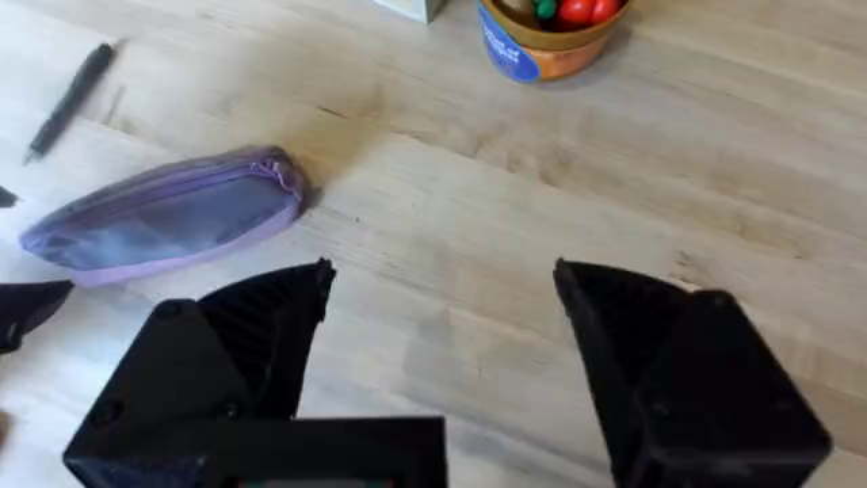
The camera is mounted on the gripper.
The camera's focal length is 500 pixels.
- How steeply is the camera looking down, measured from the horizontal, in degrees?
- 78 degrees.
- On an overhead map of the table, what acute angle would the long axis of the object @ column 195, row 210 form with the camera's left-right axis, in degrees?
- 23 degrees.
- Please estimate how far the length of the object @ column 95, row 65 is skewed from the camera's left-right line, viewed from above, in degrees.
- 61 degrees.
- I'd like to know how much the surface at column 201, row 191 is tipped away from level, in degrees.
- 50 degrees.
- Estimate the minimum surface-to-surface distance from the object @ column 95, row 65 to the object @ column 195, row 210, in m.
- 0.13 m.
